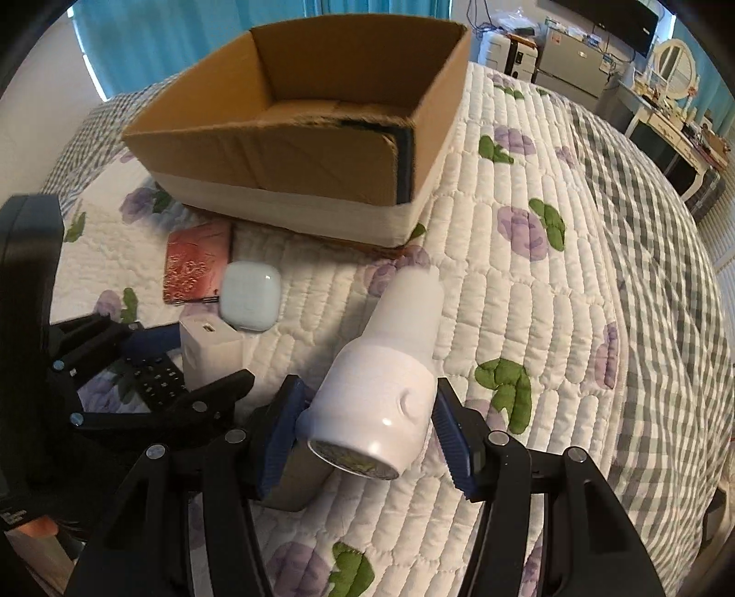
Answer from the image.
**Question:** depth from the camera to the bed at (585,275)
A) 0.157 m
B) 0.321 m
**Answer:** A

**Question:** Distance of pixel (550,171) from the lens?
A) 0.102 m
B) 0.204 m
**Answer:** B

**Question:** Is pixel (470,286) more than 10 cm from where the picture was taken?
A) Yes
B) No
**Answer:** A

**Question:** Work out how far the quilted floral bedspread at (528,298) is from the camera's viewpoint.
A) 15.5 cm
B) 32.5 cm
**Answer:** A

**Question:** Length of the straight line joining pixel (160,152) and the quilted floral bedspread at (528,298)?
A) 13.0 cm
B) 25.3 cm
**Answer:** B

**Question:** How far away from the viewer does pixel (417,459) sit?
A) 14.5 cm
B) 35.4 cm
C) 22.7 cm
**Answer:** A

